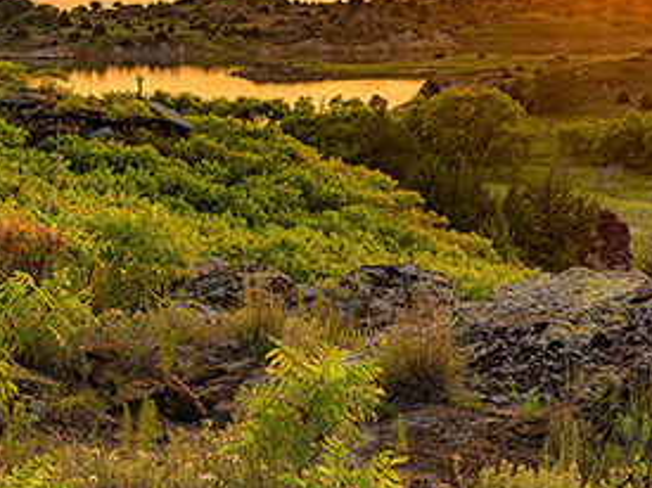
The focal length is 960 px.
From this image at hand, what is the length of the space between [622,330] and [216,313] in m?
3.52

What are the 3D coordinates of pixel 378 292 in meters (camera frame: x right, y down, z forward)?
(0.51, 0.47, 9.28)

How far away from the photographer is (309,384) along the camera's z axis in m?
4.19

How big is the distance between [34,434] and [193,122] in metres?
14.1

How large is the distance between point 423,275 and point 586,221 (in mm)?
13324

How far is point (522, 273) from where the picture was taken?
13.5 meters

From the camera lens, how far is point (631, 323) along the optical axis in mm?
6917

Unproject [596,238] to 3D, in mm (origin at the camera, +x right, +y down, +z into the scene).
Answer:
(6367, -138, 22467)

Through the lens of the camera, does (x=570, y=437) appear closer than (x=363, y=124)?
Yes

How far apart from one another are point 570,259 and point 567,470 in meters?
16.7

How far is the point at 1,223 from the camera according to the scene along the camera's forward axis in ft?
27.7

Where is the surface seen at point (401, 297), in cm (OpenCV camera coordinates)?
(72, 51, 910)

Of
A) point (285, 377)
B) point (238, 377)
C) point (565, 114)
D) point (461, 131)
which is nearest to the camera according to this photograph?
point (285, 377)

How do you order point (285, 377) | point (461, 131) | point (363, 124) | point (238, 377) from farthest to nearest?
point (461, 131) → point (363, 124) → point (238, 377) → point (285, 377)

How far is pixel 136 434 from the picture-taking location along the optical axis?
5263mm

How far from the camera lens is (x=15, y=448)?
476 centimetres

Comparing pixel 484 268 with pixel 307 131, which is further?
pixel 307 131

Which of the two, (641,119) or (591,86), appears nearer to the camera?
(641,119)

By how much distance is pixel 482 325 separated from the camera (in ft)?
24.1

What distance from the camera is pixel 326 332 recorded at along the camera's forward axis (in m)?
7.29

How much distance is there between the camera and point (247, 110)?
2449 cm

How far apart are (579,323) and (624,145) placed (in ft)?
127

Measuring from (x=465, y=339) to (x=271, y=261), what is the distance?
456 cm
